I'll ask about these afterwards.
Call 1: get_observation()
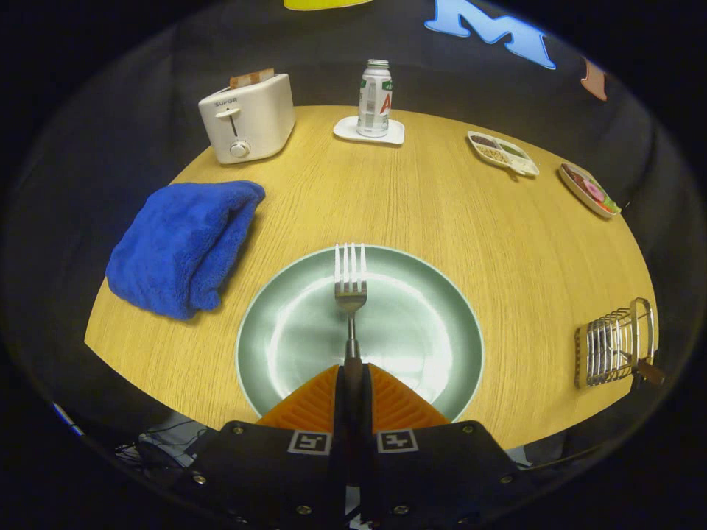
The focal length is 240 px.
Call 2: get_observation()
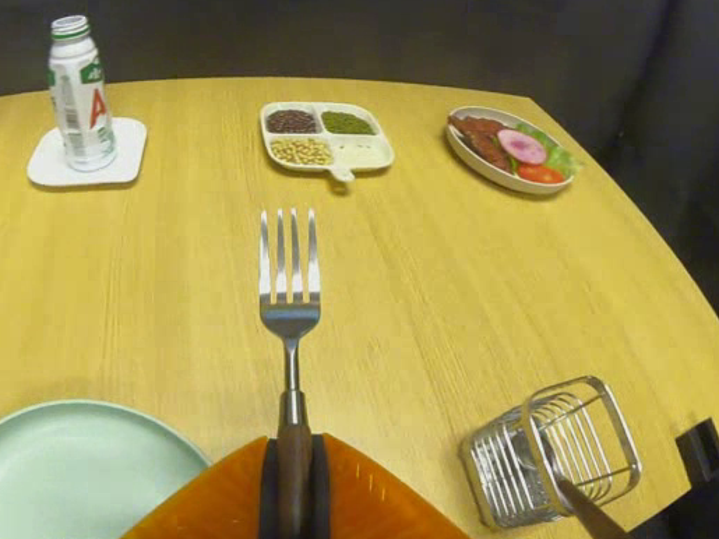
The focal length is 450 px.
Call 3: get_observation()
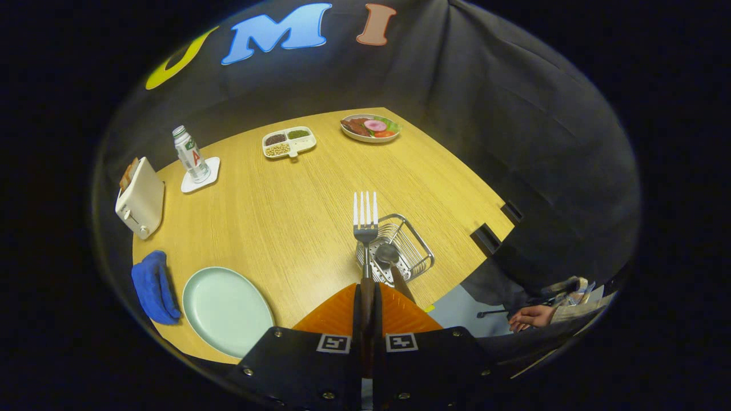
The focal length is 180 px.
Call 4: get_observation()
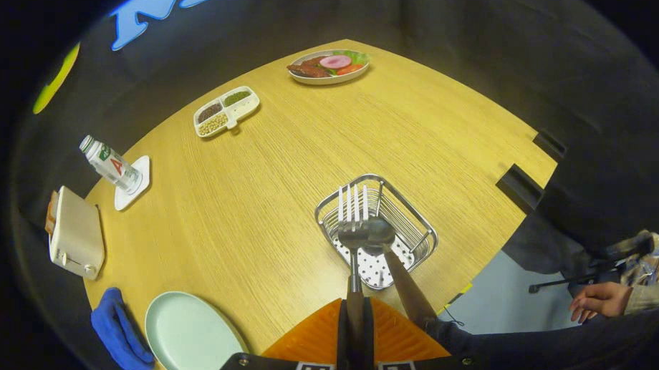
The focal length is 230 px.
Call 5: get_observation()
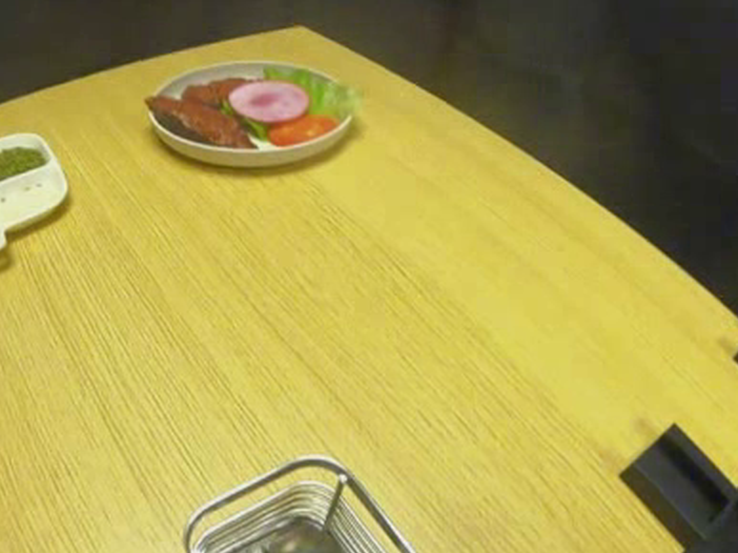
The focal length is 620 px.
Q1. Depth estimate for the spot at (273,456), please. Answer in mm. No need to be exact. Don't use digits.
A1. three hundred twenty-eight millimetres

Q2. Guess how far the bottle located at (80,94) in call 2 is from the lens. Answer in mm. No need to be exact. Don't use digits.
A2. three hundred thirty-three millimetres

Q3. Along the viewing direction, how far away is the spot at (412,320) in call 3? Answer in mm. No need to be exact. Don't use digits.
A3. eighty-three millimetres

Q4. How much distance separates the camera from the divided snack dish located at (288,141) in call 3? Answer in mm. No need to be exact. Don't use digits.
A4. four hundred eighty millimetres

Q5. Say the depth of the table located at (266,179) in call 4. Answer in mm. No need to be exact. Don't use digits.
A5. three hundred fifty-two millimetres

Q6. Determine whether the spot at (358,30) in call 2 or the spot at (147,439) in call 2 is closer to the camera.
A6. the spot at (147,439) in call 2

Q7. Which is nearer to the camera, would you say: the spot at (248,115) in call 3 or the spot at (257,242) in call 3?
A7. the spot at (257,242) in call 3

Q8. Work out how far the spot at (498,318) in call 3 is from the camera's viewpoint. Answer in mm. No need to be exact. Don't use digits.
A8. seven hundred sixty-nine millimetres

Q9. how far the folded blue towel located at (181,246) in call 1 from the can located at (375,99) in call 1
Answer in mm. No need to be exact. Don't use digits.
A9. three hundred eighty-four millimetres

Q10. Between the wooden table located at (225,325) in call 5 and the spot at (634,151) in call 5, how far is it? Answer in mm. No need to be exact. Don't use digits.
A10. five hundred eighty-four millimetres

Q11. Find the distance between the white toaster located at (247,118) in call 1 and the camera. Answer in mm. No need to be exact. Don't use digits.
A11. two hundred fifty millimetres

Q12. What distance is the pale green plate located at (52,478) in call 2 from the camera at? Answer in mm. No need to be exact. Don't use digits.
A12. two hundred fourteen millimetres

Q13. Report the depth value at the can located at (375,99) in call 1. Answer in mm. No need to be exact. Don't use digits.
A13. three hundred six millimetres

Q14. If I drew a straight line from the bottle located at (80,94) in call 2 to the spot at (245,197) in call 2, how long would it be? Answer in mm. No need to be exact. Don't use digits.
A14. two hundred fourteen millimetres

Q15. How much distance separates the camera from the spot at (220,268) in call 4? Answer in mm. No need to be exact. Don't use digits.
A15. two hundred seventy-five millimetres

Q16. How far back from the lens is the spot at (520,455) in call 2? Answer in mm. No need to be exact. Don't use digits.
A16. two hundred seventy millimetres

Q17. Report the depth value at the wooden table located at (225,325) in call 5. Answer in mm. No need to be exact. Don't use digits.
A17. four hundred two millimetres

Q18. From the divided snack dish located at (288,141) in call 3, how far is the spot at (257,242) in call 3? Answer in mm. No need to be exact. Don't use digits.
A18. three hundred sixty millimetres

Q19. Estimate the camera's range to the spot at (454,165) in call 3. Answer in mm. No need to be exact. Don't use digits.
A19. five hundred twenty-four millimetres

